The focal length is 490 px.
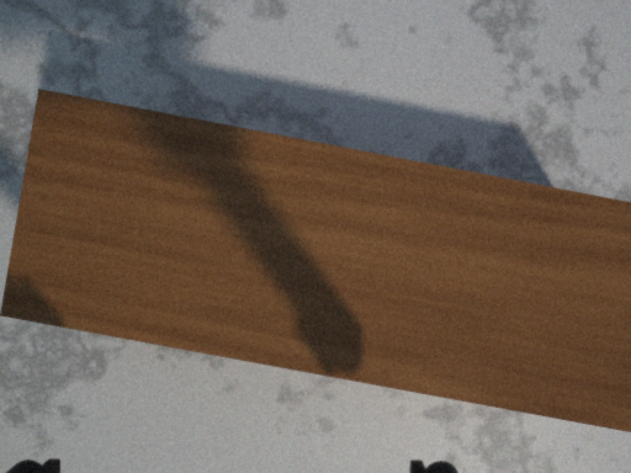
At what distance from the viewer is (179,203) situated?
0.418ft

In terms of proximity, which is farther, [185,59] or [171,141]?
[185,59]

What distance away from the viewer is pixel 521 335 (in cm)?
12.9

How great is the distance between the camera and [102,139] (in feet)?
0.41

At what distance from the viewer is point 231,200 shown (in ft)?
0.42

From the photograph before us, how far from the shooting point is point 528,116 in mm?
184

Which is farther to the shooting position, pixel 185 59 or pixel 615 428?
pixel 185 59

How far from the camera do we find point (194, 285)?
0.13m

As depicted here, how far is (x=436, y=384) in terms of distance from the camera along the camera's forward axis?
129 mm

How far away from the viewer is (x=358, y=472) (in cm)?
18.8

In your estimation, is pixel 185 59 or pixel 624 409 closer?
pixel 624 409

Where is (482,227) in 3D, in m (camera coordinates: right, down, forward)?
(0.044, -0.002, 0.128)

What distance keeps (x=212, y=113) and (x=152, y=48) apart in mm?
33

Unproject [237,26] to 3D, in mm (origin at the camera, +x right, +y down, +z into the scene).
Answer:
(-29, -78, 182)

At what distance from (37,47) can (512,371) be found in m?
0.20

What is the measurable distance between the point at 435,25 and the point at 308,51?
1.90 inches

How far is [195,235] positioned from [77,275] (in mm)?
32
